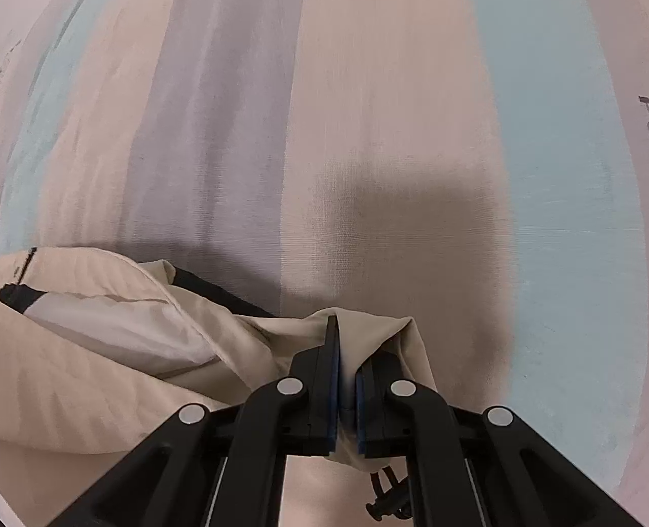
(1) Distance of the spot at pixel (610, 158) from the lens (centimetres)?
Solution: The depth is 15.8 cm.
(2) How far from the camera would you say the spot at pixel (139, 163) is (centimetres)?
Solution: The spot at pixel (139, 163) sits about 19.7 cm away.
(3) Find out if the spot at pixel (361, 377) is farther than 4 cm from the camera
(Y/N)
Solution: Y
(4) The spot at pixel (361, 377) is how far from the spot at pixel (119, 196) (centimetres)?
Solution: Looks like 21.4 cm.
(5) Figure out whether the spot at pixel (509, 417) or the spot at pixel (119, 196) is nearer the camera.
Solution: The spot at pixel (509, 417) is nearer the lens.
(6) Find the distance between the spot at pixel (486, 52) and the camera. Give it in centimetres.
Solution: Around 17.2 cm.
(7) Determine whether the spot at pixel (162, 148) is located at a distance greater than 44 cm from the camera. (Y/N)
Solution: N
